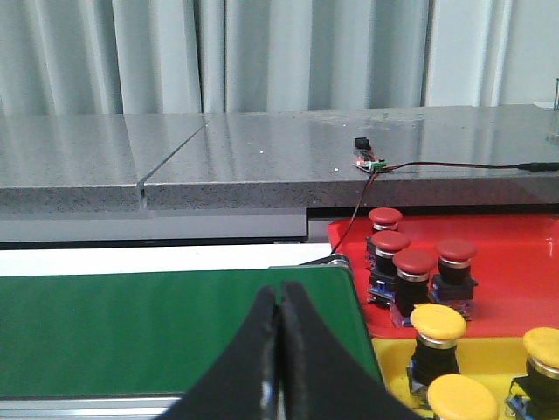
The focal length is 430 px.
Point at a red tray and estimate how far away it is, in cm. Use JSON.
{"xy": [515, 264], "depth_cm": 53.1}
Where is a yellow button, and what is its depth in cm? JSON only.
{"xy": [457, 397], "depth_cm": 24.0}
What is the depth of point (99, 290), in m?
0.382
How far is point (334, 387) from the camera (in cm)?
6.8
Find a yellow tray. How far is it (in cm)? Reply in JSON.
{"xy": [492, 360], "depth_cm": 36.1}
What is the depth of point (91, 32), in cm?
111.8
